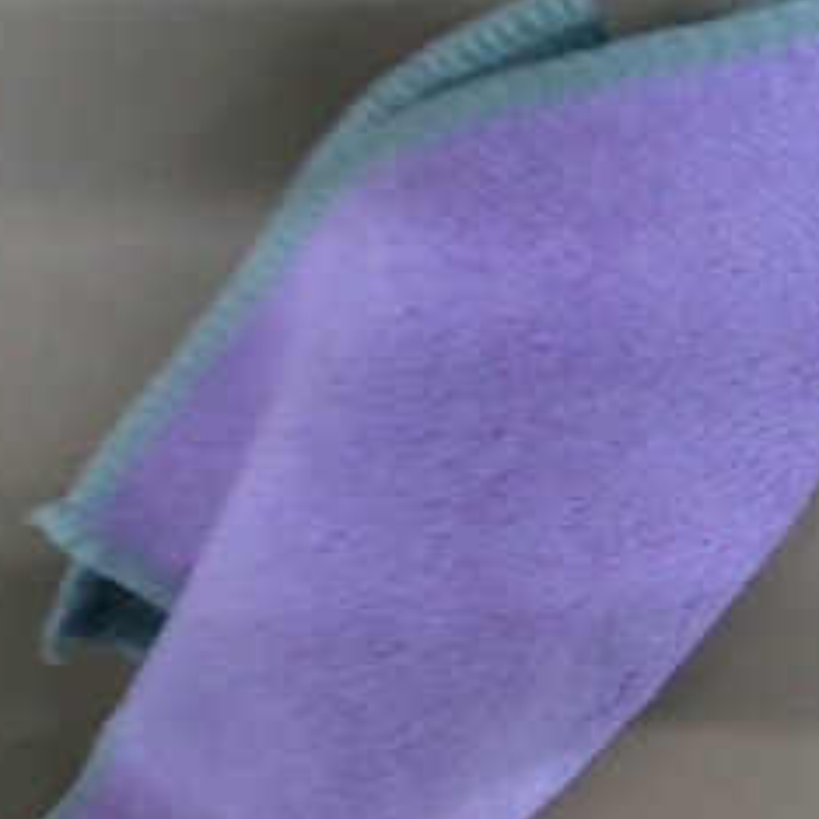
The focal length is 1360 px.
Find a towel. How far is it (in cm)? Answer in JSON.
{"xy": [498, 414], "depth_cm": 19.9}
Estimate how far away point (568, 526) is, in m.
0.208
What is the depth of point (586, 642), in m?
0.217
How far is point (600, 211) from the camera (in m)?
0.184
